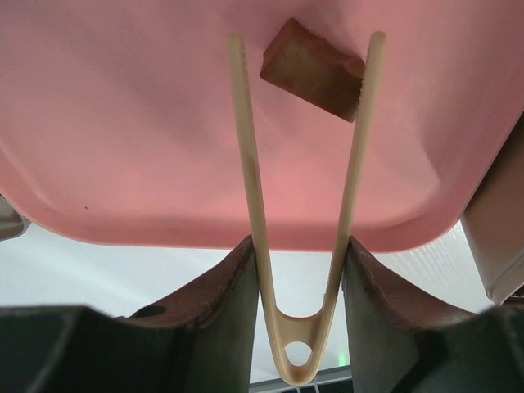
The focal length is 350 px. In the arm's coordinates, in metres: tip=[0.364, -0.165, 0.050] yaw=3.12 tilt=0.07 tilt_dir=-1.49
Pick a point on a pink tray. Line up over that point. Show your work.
Pink tray: pixel (97, 124)
Spot straight below the gripper: (301, 180)
Gap right in the image ≈ -0.087 m
Gap up in the image ≈ 0.034 m
Image right, in the arm's axes = (cos(yaw), sin(yaw)) = (cos(3.12), sin(3.12)) = (-1.000, 0.022)
Image up, in the arm's axes = (-sin(yaw), cos(yaw)) = (-0.022, -1.000)
Move = gap right × image right + gap up × image up = -0.087 × (-1.000, 0.022) + 0.034 × (-0.022, -1.000) = (0.086, -0.036) m
New position = tip + move = (0.364, -0.165) + (0.086, -0.036) = (0.450, -0.201) m
Length of the move = √(0.086² + (-0.036)²) = 0.093 m
Lined up before the move (within 0.02 m)? 0.093 ≥ 0.02, so no
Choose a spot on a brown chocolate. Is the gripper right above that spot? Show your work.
Brown chocolate: pixel (306, 67)
Spot straight below the gripper: (301, 180)
Gap right in the image ≈ 0.003 m
Gap up in the image ≈ 0.068 m
Image right, in the arm's axes = (cos(yaw), sin(yaw)) = (cos(3.12), sin(3.12)) = (-1.000, 0.022)
Image up, in the arm's axes = (-sin(yaw), cos(yaw)) = (-0.022, -1.000)
Move = gap right × image right + gap up × image up = 0.003 × (-1.000, 0.022) + 0.068 × (-0.022, -1.000) = (-0.004, -0.068) m
New position = tip + move = (0.364, -0.165) + (-0.004, -0.068) = (0.360, -0.233) m
Length of the move = √((-0.004)² + (-0.068)²) = 0.068 m
Lined up (within 0.02 m)? 0.068 ≥ 0.02, so no
